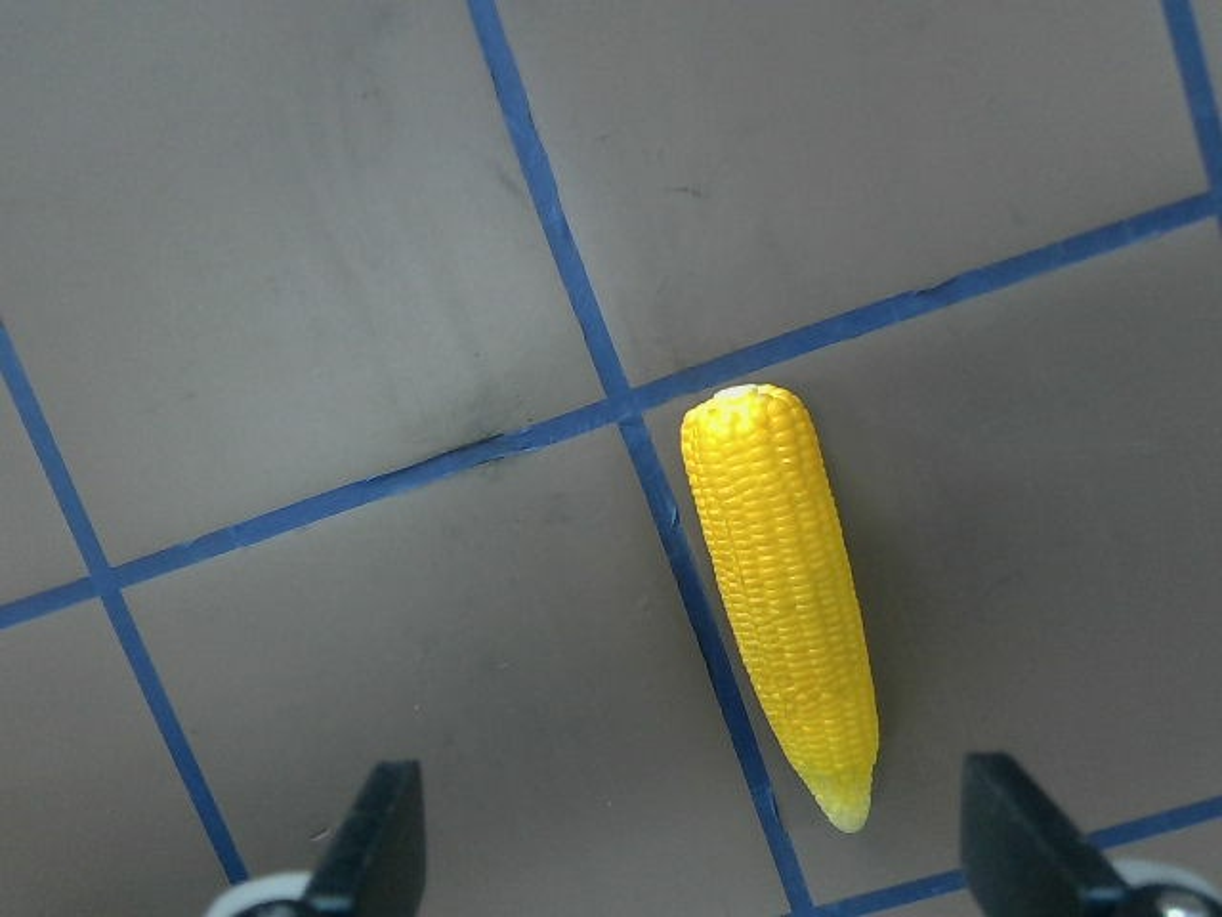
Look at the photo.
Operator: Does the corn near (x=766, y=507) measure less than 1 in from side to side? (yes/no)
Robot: no
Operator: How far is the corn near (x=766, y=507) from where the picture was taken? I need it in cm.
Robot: 31.4
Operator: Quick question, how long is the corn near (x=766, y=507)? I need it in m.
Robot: 0.186
